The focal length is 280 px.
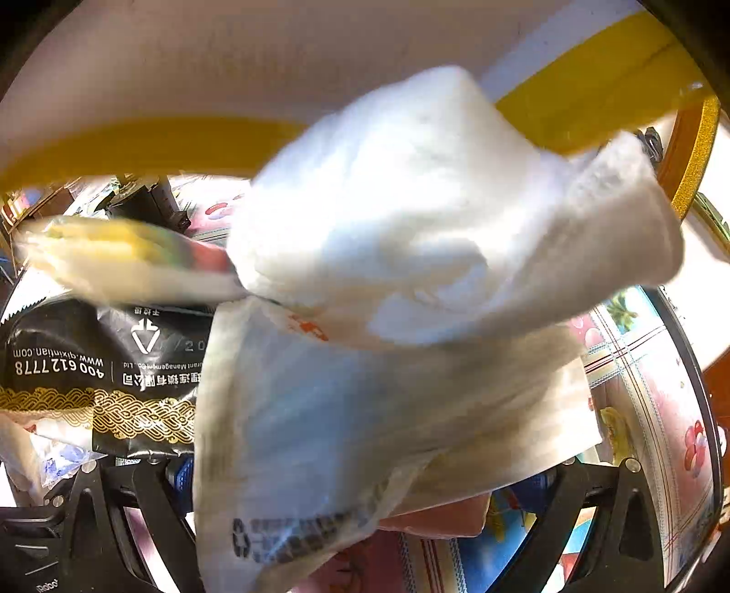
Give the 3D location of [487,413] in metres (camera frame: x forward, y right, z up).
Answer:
(0.068, 0.035, -0.027)

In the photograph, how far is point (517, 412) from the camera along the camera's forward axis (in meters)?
0.069

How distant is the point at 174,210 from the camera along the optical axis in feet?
0.576

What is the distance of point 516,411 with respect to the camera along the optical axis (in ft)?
0.227

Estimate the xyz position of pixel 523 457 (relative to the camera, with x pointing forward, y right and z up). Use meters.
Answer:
(0.062, 0.046, -0.040)

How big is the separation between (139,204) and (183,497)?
0.190 m

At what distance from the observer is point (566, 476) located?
52 mm

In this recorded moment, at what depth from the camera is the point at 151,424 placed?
0.063 meters

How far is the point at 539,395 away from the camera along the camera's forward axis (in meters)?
0.069

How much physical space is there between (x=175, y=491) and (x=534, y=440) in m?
0.102

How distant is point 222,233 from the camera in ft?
0.620

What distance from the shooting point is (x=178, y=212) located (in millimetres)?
178

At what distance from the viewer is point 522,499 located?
0.062 meters

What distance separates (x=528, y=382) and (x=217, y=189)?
295 mm

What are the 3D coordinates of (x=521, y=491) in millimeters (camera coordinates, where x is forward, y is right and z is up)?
(63, 50, -54)
